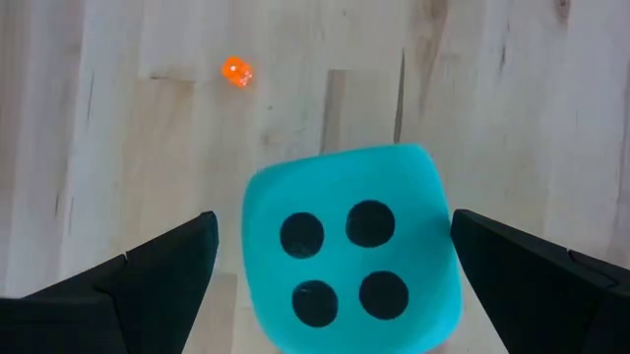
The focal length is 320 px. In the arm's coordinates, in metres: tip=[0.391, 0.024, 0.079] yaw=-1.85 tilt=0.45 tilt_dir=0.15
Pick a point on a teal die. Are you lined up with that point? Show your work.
Teal die: at (348, 251)
Going straight down, the gripper lands at: (346, 228)
Gap right in the picture ≈ 0.001 m
Gap up in the picture ≈ -0.008 m
Picture right, in the arm's axes = (cos(yaw), sin(yaw)) = (cos(-1.85), sin(-1.85)) = (-0.276, -0.961)
Picture up, in the arm's axes = (-sin(yaw), cos(yaw)) = (0.961, -0.276)
Move = gap right × picture right + gap up × picture up = 0.001 × (-0.276, -0.961) + (-0.008) × (0.961, -0.276) = (-0.008, 0.001) m
New position = tip + move = (0.391, 0.024) + (-0.008, 0.001) = (0.383, 0.025) m
Distance to move = √((-0.008)² + 0.001²) = 0.008 m
Lined up (within 0.02 m)? 0.008 < 0.02, so yes
